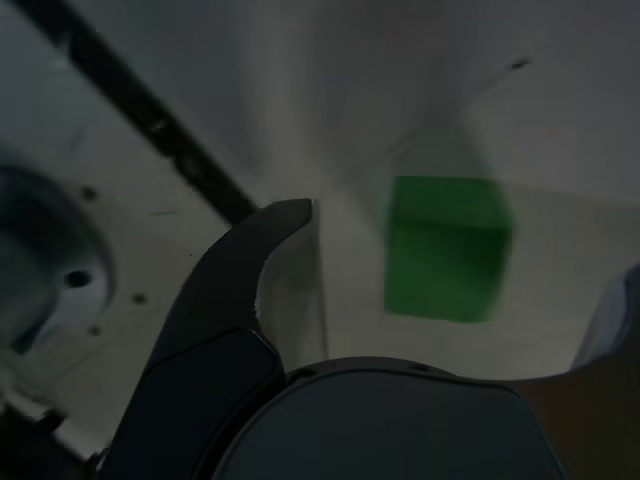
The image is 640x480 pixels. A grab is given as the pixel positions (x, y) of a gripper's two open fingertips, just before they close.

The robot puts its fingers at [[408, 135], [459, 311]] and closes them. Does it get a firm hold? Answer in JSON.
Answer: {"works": true}

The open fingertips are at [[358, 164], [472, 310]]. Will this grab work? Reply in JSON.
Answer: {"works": true}

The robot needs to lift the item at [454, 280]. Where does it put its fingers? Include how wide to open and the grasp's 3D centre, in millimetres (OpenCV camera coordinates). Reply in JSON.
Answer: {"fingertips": [[362, 226], [517, 241]], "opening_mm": 61, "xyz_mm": [49, -3, 159]}

